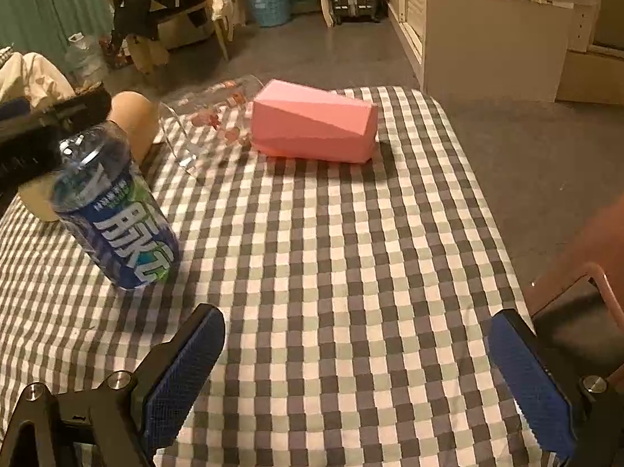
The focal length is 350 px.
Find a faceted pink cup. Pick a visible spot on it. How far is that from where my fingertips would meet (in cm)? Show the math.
Where the fingertips would meet: pixel (360, 308), depth ≈ 12.9 cm
Faceted pink cup: pixel (313, 128), depth ≈ 26.4 cm
Ahead = object depth - fingertip depth = 26.4 - 12.9 = 13.5 cm
Right of the fingertips ≈ -3.5 cm
Down from the fingertips ≈ -10.2 cm
Straight-line distance = √(ahead² + right² + down²) = √(13.5² + (-3.5)² + (-10.2)²) = 17.3 cm
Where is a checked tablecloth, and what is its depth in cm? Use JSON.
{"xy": [358, 285], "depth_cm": 21.4}
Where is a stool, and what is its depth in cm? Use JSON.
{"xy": [611, 285], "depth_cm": 30.7}
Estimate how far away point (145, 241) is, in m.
0.20
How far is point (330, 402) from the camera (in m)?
0.16
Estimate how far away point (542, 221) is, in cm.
91.7
